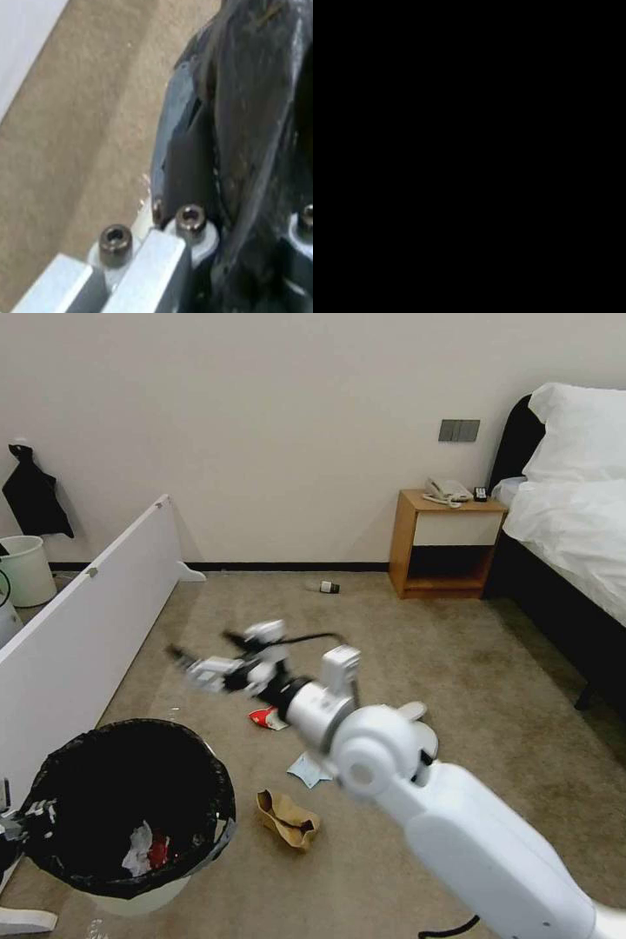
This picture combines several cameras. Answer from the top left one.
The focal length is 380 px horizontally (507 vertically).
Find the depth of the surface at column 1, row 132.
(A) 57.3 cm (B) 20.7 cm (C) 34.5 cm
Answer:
A
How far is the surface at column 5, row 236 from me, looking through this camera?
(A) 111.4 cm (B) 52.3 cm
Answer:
B
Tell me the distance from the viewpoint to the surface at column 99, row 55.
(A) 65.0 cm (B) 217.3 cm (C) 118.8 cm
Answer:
A
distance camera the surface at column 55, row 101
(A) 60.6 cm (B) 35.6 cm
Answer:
A
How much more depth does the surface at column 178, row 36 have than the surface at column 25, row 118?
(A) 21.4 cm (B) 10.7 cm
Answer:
B
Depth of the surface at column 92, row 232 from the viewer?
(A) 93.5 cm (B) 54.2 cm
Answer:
B
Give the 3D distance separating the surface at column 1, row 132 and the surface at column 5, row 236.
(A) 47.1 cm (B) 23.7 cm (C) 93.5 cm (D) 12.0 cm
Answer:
D
